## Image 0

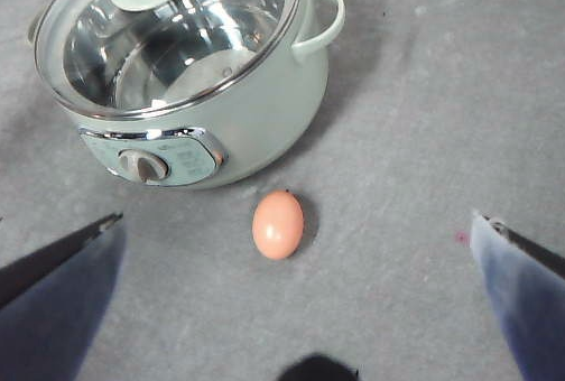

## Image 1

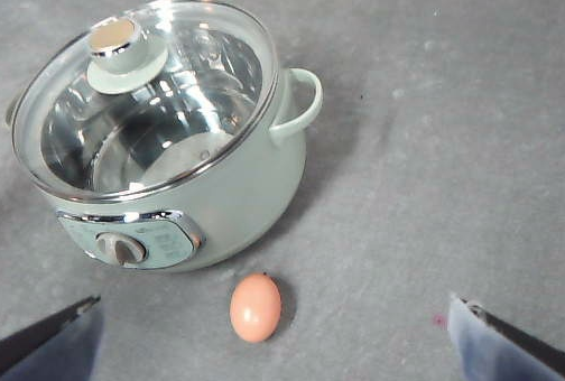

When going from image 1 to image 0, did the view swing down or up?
down
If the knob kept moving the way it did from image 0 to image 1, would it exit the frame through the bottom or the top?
the bottom
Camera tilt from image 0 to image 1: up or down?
up
